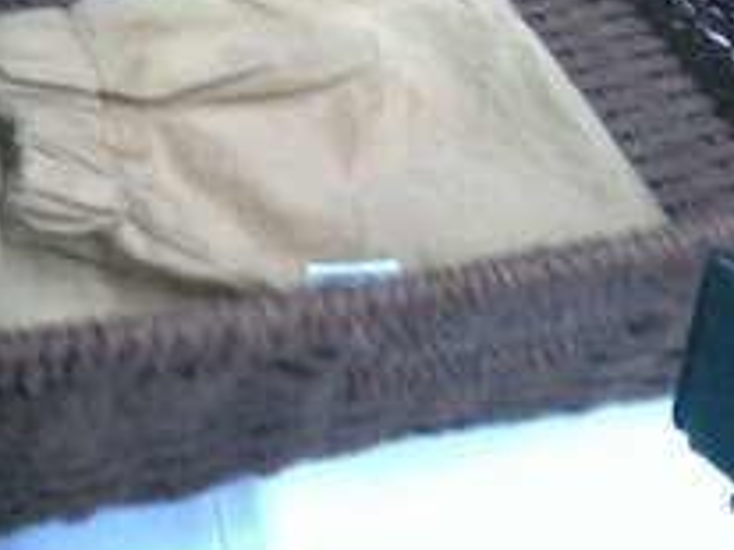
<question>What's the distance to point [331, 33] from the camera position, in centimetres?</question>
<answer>around 28.9 cm</answer>
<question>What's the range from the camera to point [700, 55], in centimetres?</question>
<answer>around 34.9 cm</answer>
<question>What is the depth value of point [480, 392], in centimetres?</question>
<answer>around 21.1 cm</answer>
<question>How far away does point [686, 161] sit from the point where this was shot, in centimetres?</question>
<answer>around 31.5 cm</answer>
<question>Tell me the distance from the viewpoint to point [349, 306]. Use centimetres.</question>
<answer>around 13.1 cm</answer>
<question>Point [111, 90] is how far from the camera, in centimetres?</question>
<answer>around 24.0 cm</answer>
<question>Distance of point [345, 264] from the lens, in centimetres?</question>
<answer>around 23.1 cm</answer>
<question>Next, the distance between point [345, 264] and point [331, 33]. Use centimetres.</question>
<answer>around 10.6 cm</answer>
